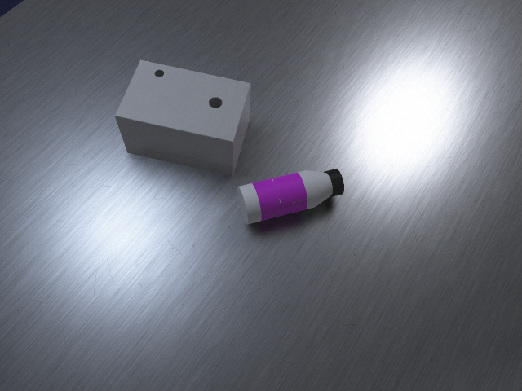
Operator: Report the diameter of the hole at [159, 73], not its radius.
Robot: 1.0cm
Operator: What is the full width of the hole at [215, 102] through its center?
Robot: 1.5cm
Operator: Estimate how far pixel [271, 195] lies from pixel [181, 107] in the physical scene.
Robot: 13.6cm
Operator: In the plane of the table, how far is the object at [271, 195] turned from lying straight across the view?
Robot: 17°
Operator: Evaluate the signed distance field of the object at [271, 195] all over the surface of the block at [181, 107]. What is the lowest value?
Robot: 2.8cm
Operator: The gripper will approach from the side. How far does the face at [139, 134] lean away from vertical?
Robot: 0°
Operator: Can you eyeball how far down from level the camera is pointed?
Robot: 62°
